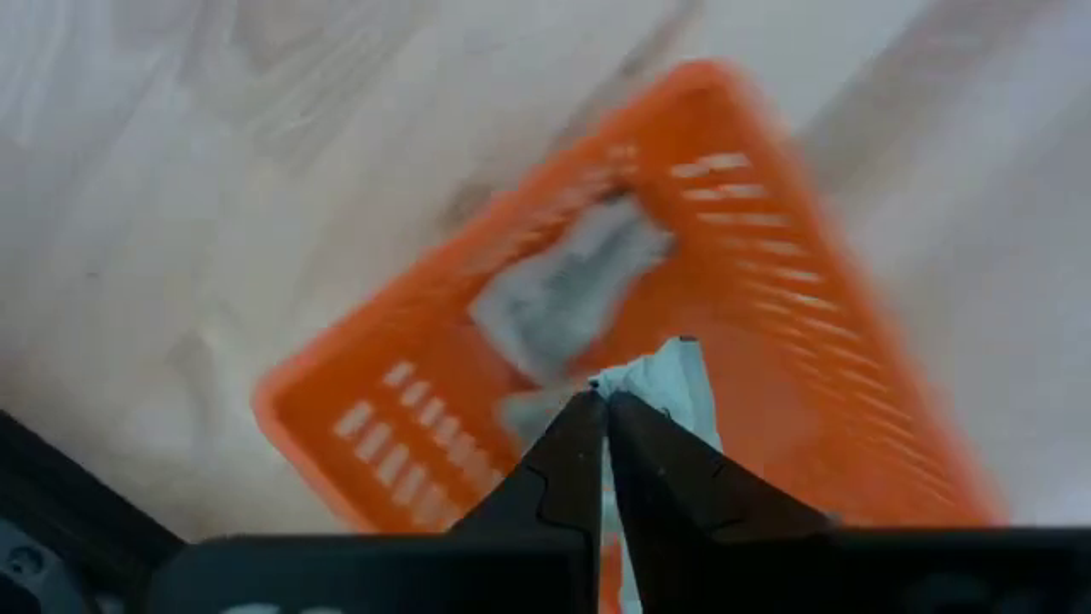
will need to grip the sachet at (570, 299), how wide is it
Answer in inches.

1.1

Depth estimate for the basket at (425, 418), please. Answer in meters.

0.154

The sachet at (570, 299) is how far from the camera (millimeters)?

155

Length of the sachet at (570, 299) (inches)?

2.2

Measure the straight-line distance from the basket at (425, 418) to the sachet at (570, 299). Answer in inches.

2.1

